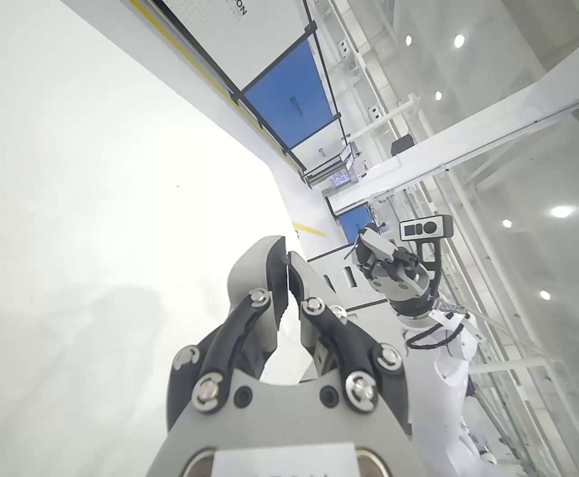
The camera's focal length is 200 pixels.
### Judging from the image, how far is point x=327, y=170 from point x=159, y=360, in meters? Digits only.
2.954

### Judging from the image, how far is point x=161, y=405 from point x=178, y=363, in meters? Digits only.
0.173

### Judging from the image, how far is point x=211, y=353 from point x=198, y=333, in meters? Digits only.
0.198

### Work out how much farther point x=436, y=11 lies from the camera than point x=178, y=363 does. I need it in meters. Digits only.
2.669

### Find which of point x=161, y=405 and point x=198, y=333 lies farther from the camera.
point x=198, y=333

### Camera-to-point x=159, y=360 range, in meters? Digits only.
0.194

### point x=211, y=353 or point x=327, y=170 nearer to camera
point x=211, y=353

